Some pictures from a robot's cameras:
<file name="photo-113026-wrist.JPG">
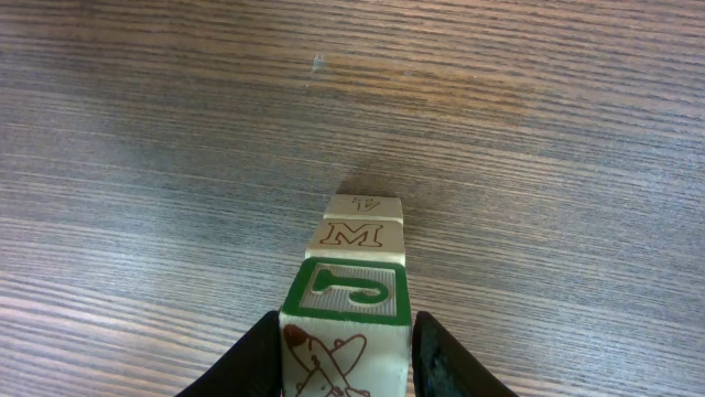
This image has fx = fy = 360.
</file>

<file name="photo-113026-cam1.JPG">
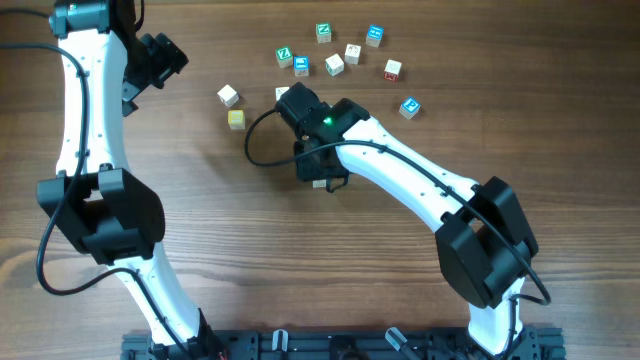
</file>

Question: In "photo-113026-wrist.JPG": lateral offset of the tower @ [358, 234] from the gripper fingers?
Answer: right: 0.3 cm

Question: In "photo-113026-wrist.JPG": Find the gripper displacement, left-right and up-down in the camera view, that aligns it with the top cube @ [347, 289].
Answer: left: 0.0 cm, up: 1.4 cm

